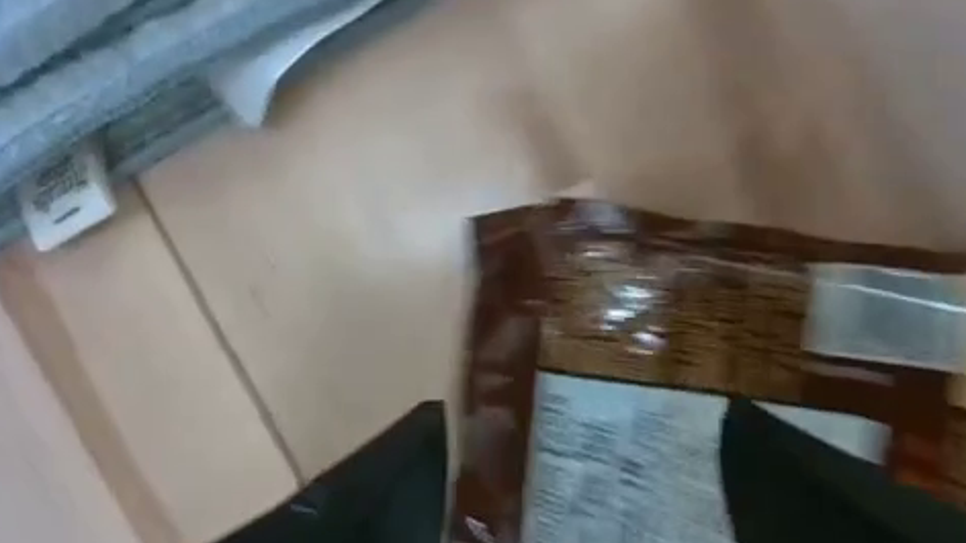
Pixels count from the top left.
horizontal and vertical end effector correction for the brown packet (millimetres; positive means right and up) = 64, 8
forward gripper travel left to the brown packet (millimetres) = 11
